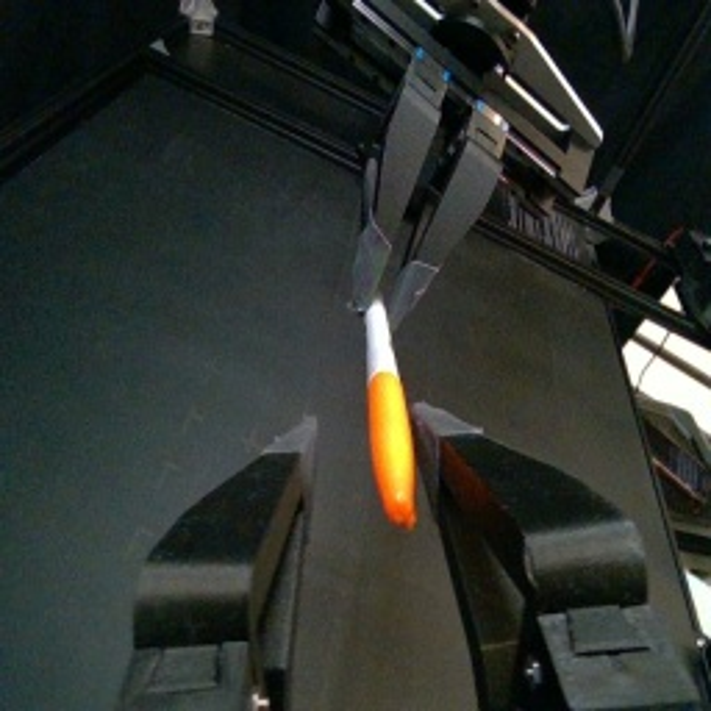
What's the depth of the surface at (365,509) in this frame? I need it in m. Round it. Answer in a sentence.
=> The estimated depth of the surface at (365,509) from the camera is 0.37 m.
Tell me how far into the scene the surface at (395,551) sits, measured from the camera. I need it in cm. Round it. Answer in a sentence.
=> The range from the camera to the surface at (395,551) is 36 cm.
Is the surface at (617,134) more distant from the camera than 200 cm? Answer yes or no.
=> No.
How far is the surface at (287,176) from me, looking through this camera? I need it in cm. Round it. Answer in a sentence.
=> The surface at (287,176) appears at a camera distance of 60 cm.
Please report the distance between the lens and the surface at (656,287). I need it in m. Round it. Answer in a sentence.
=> From the lens, the surface at (656,287) is about 0.89 m away.
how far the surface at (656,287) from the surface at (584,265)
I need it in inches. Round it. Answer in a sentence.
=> The distance separating the surface at (656,287) and the surface at (584,265) is roughly 13 in.
